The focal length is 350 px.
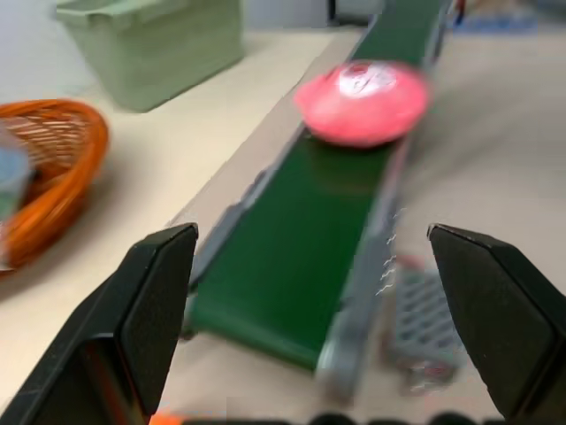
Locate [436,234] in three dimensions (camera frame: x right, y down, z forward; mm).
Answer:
(44, 6, 99)

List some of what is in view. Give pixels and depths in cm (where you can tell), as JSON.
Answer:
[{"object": "belt", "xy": [292, 266]}, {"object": "toy", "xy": [363, 99], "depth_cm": 25.7}]

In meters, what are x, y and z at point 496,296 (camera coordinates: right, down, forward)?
(0.044, 0.017, 0.071)

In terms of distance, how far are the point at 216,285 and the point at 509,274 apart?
0.513 feet

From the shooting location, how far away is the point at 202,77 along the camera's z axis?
1.853 feet

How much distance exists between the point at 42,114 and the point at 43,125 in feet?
0.039

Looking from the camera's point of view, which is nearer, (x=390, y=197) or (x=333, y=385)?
(x=333, y=385)

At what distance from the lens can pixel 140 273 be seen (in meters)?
0.068

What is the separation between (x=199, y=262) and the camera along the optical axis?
0.211m

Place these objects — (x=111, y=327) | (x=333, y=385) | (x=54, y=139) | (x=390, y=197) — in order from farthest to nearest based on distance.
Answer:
(x=54, y=139) > (x=390, y=197) > (x=333, y=385) > (x=111, y=327)

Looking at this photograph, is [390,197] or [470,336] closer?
[470,336]

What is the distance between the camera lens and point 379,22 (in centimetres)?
47.5

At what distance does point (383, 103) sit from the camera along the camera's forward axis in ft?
0.839

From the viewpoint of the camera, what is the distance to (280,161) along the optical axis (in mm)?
276

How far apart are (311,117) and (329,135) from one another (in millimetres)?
20

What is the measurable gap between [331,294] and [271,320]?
0.033 meters

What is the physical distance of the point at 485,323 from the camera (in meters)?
0.075

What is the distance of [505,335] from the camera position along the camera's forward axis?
6.9 cm
